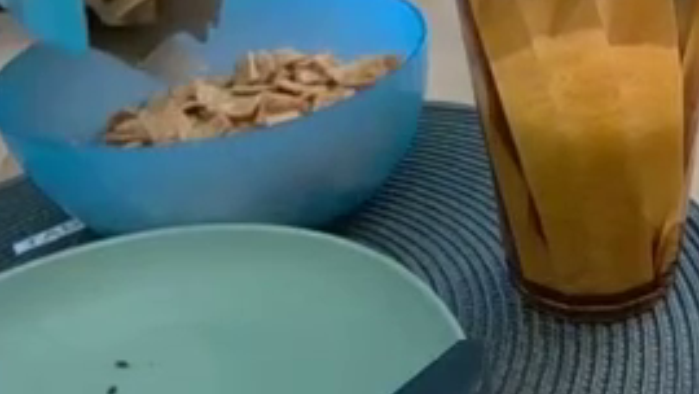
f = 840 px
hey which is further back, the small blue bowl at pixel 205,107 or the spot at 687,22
the small blue bowl at pixel 205,107
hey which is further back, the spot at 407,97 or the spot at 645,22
the spot at 407,97
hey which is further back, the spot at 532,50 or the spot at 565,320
the spot at 565,320
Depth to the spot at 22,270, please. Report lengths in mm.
315mm
